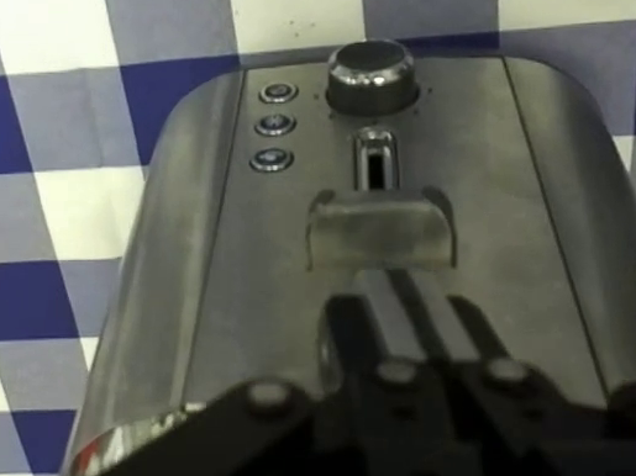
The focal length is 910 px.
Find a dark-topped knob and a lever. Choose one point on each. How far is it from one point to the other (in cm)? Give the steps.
Dark-topped knob: pixel (372, 77), depth ≈ 24.8 cm
Lever: pixel (382, 232), depth ≈ 19.4 cm
Difference across the image ≈ 4.3 cm
Depth difference = 24.8 - 19.4 = 5.4 cm
Distance = √(difference across the image² + depth difference²) = √(4.3² + 5.4²) = 6.9 cm
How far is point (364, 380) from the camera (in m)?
0.129
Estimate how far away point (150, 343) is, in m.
0.206
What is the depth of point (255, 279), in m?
0.208
